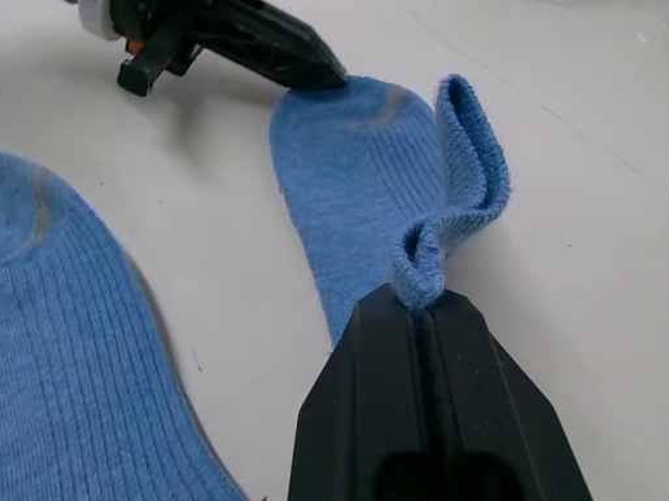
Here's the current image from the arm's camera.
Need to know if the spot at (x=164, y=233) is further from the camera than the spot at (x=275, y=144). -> no
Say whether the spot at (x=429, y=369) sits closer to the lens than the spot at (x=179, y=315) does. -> yes
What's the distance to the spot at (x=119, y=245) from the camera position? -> 0.193 metres
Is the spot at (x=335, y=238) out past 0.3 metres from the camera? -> no
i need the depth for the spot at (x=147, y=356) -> 0.156 metres
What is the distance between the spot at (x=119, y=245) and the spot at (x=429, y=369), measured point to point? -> 0.156 metres
